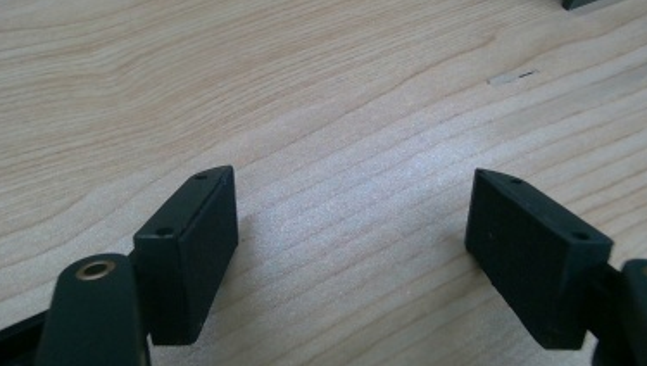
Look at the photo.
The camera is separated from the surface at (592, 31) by 15.1cm.
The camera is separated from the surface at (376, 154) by 12.3cm.
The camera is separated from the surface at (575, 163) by 12.2cm.
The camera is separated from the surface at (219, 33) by 14.8cm.
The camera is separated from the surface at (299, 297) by 10.1cm.
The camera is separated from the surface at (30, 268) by 10.3cm.
